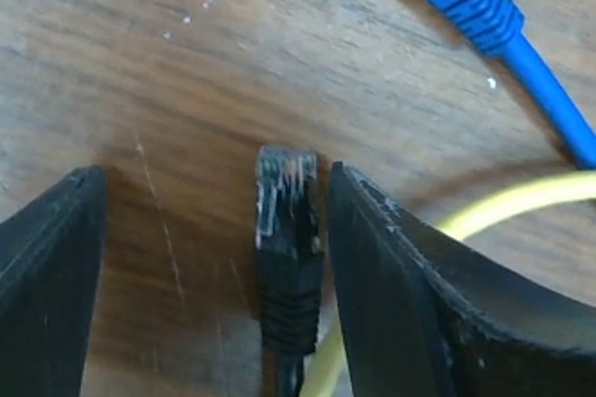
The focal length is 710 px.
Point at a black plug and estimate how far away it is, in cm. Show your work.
Location: (289, 216)
Opposite edges: (259, 301), (320, 301)
Apparent span = 320 - 259 = 61 px
True span: about 1.3 cm
Depth = focal length * true span / apparent span = 710 * 1.3 / 61 = 15.1 cm
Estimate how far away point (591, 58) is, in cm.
15.5
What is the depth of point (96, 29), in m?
0.149
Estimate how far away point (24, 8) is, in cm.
14.7
